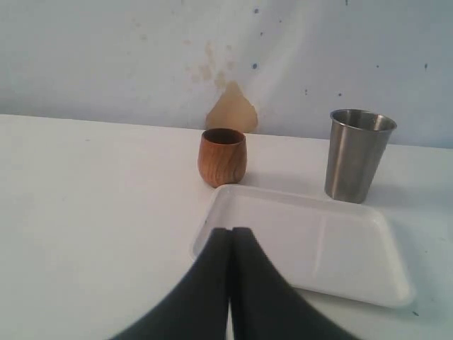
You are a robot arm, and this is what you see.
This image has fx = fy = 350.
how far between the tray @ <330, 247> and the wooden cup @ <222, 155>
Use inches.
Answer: 7.4
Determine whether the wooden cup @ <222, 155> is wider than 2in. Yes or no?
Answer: yes
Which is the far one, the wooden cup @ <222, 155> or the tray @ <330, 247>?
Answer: wooden cup
